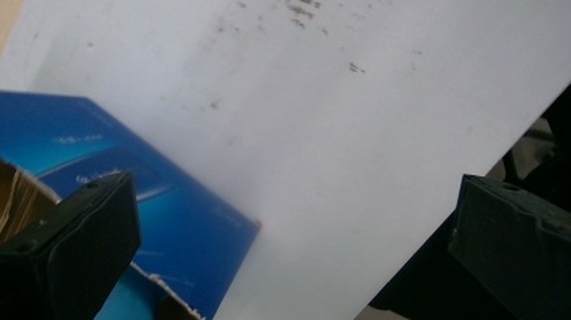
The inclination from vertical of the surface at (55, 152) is 1°.
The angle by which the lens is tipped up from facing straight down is 10°.
